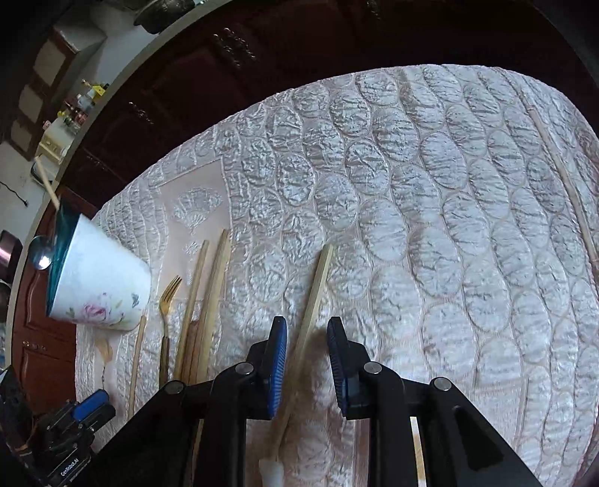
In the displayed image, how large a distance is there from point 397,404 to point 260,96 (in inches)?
32.66

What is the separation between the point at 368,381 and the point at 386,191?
12.0 centimetres

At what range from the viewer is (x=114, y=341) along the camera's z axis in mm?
219

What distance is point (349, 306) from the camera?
133mm

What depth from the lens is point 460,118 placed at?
114 millimetres

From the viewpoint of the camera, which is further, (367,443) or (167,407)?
(367,443)

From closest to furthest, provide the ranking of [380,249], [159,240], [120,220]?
[380,249] → [159,240] → [120,220]

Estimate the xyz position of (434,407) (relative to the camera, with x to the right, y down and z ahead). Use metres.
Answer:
(0.044, 0.047, 0.057)

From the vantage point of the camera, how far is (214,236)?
194 millimetres

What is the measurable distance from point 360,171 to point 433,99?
0.089m

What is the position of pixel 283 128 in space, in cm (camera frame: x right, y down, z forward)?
(-1.5, -11.2, 16.4)

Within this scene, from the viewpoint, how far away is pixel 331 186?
158mm

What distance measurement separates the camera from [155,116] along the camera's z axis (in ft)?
1.914

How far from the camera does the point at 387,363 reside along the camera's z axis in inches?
4.35

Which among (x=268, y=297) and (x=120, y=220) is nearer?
(x=268, y=297)

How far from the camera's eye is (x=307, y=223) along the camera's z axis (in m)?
0.161

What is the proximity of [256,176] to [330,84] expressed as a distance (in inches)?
4.05

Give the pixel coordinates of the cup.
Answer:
[100,284]
